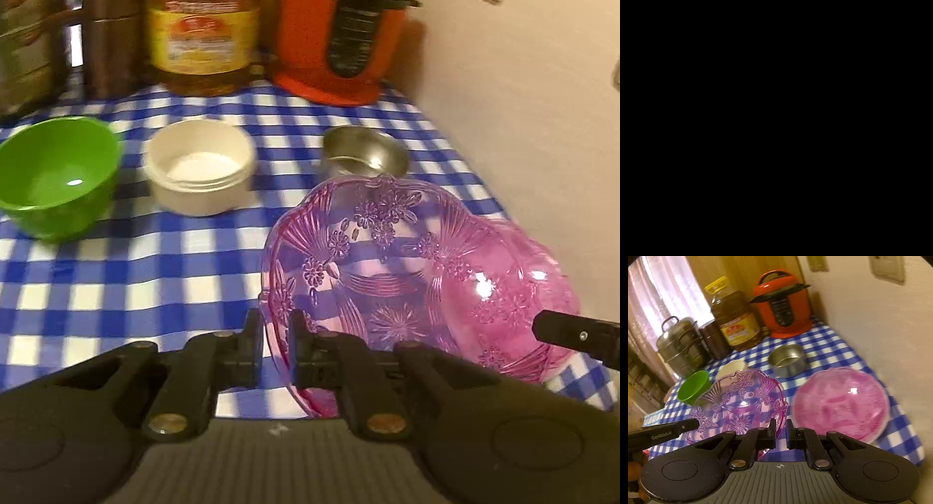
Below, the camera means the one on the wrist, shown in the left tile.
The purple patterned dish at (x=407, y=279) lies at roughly 23.0 cm from the camera.
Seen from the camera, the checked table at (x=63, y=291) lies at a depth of 28.2 cm.
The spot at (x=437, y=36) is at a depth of 53.9 cm.
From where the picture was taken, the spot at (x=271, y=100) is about 54.4 cm away.
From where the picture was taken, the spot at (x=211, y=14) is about 41.1 cm away.
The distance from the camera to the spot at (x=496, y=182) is 49.8 cm.
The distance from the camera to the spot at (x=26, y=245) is 29.7 cm.
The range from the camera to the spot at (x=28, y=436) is 4.6 cm.
